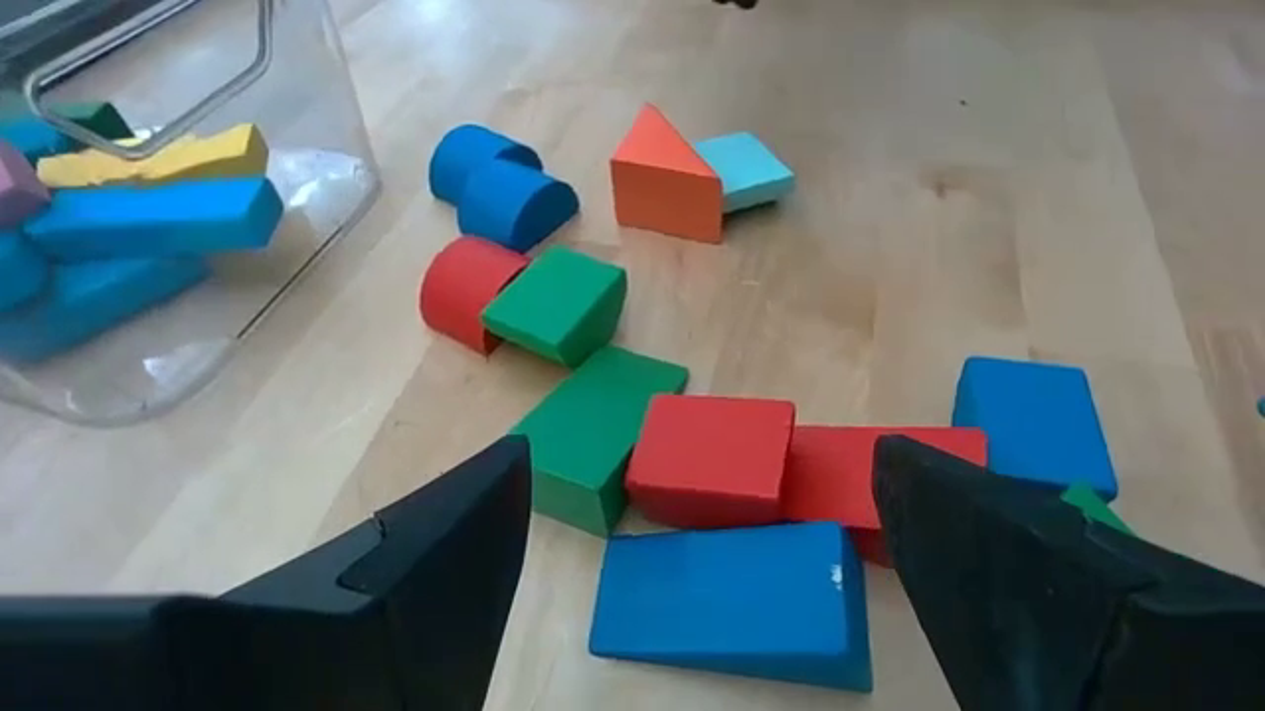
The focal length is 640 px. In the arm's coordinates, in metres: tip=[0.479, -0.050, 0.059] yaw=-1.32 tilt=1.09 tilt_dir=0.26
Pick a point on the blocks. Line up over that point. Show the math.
Blocks: at (714, 455)
Spot straight below the gripper: (686, 586)
Offset right in the image ≈ 0.008 m
Offset up in the image ≈ 0.027 m
Image right, in the arm's axes = (cos(yaw), sin(yaw)) = (cos(-1.32), sin(-1.32)) = (0.248, -0.969)
Image up, in the arm's axes = (-sin(yaw), cos(yaw)) = (0.969, 0.248)
Move = offset right · image right + offset up · image up = 0.008 · (0.248, -0.969) + 0.027 · (0.969, 0.248) = (0.028, -0.001) m
Target = tip + move = (0.479, -0.050) + (0.028, -0.001) = (0.507, -0.051) m
Distance to move = √(0.028² + (-0.001)²) = 0.028 m
Lined up already (within 0.02 m)? 0.028 ≥ 0.02, so no
